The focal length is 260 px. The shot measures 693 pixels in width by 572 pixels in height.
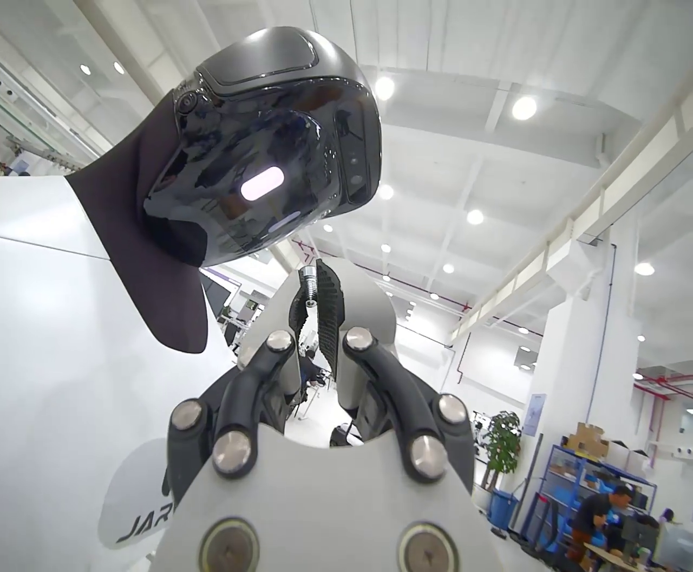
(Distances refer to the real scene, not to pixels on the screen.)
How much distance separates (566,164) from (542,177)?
0.392 m

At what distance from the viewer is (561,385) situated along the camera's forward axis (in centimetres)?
407.9

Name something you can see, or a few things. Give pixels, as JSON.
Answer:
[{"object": "threaded stud", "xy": [308, 278]}]

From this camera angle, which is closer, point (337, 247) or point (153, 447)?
point (153, 447)

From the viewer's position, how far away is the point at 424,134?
14.420ft

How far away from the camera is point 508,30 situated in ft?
8.906

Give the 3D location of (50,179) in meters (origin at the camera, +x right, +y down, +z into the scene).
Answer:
(-0.207, -0.072, 0.179)

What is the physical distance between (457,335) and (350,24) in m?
8.057

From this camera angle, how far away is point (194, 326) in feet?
0.751

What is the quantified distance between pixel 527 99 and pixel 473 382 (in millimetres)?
7137

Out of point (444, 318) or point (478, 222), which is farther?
point (444, 318)

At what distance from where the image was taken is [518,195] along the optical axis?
474.5 centimetres

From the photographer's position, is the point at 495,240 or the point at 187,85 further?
the point at 495,240

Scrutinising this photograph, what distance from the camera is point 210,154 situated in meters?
0.203

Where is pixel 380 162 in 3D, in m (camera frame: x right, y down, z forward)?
(0.044, -0.112, 0.252)

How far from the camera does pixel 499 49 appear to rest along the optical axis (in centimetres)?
293.2

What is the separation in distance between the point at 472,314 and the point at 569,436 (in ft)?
15.182

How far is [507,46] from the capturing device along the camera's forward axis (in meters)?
2.869
